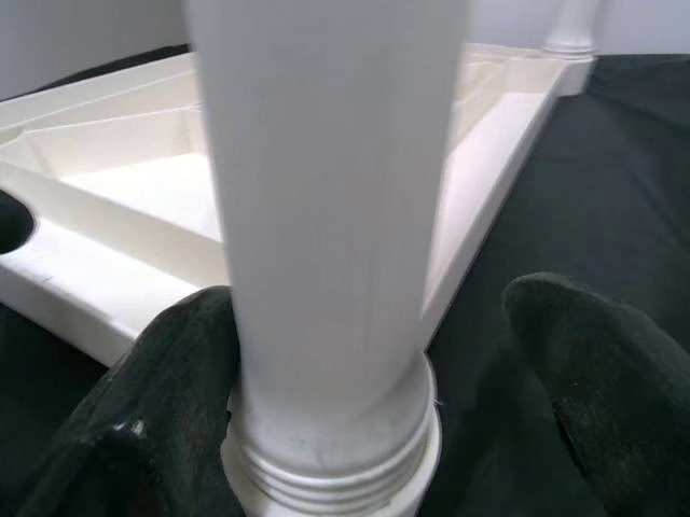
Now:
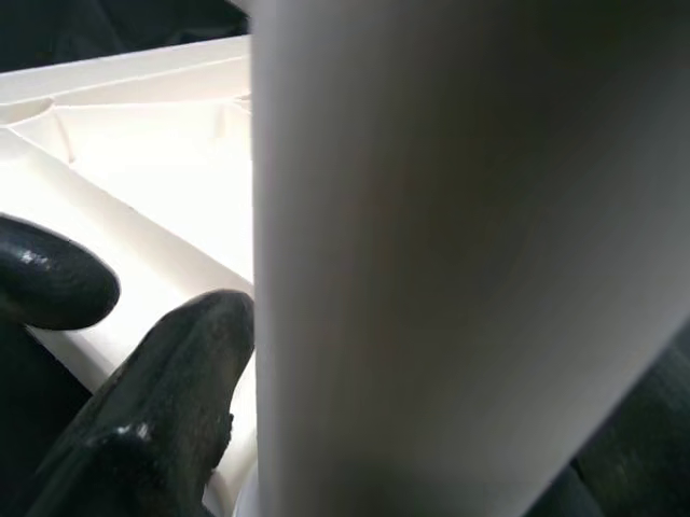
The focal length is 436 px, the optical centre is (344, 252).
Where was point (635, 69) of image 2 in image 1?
out of view
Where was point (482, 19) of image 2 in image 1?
out of view
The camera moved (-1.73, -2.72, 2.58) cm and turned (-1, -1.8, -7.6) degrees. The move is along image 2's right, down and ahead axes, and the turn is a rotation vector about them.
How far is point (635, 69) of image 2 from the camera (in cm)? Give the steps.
In image 1: out of view, so can't triangulate
Depth ≈ 4.0 cm
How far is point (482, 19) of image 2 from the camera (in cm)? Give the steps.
In image 1: out of view, so can't triangulate
Depth ≈ 3.8 cm
